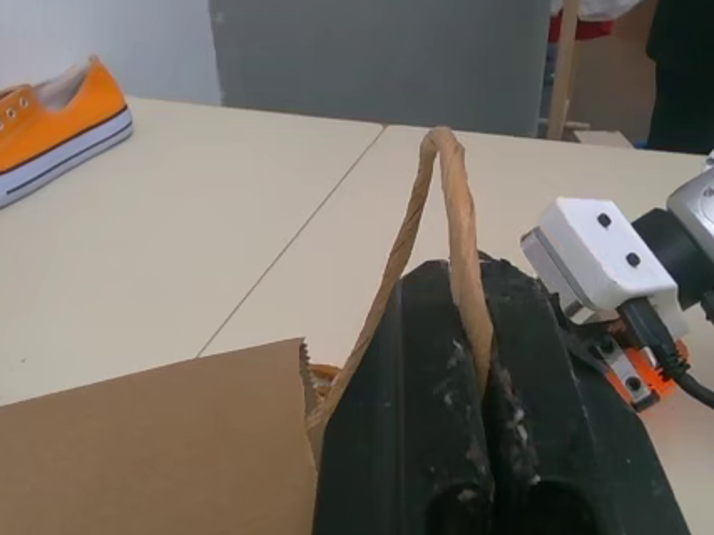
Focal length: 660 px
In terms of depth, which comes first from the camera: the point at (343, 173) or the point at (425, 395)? The point at (425, 395)
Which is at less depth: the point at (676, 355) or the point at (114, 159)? The point at (676, 355)
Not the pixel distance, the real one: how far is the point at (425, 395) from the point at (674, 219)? 24.7 cm
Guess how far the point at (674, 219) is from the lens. 26.9 cm
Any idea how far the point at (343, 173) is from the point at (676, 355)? 38.0 cm
